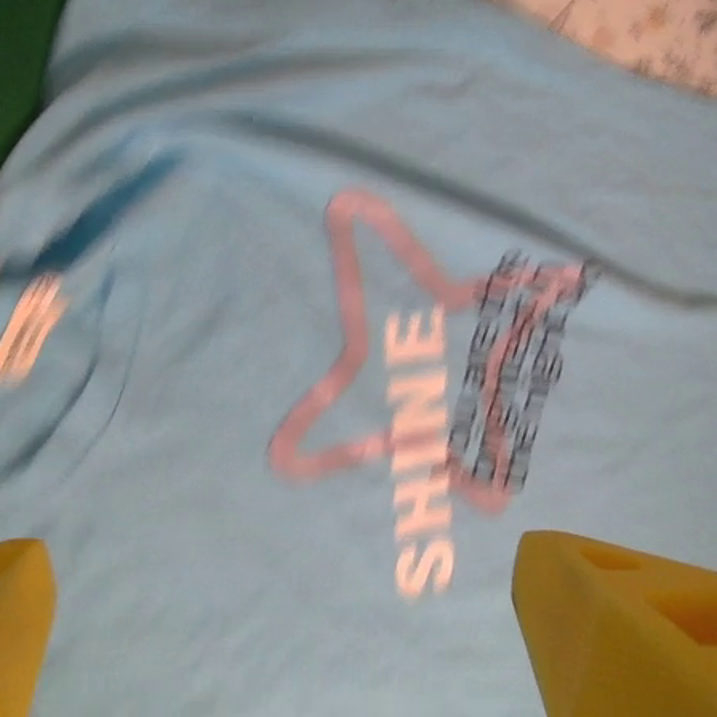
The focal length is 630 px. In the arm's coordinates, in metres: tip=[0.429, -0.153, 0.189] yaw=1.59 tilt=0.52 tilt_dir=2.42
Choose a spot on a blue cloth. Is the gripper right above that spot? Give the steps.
Blue cloth: pixel (420, 292)
Spot straight below the gripper: (127, 389)
Gap right in the picture ≈ 0.139 m
Gap up in the picture ≈ 0.037 m
Picture right, in the arm's axes = (cos(yaw), sin(yaw)) = (cos(1.59), sin(1.59)) = (-0.019, 1.000)
Picture up, in the arm's axes = (-sin(yaw), cos(yaw)) = (-1.000, -0.019)
Move = gap right × picture right + gap up × picture up = 0.139 × (-0.019, 1.000) + 0.037 × (-1.000, -0.019) = (-0.040, 0.138) m
New position = tip + move = (0.429, -0.153) + (-0.040, 0.138) = (0.389, -0.015) m
Length of the move = √((-0.040)² + 0.138²) = 0.144 m
Lined up (within 0.02 m)? 0.144 ≥ 0.02, so no
